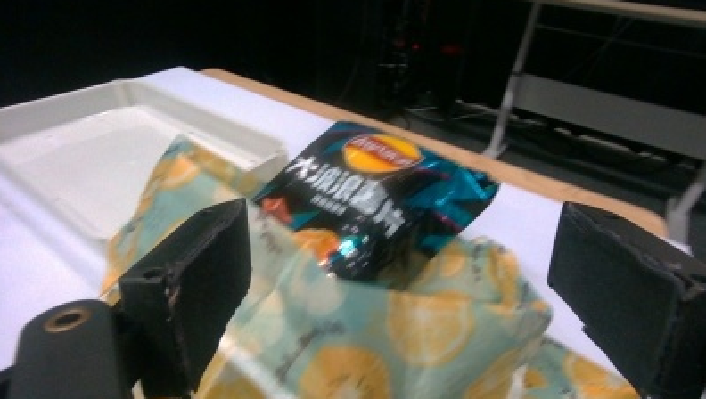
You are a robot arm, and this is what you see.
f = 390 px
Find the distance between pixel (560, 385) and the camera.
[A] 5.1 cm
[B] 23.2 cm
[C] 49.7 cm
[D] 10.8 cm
B
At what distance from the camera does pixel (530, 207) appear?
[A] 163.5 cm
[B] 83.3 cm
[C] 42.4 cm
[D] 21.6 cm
C
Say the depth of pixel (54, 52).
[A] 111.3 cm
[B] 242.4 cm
A
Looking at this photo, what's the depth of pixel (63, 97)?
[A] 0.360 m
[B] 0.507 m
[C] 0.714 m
B
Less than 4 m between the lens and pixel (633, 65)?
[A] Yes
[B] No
A
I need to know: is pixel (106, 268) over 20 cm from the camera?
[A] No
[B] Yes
B
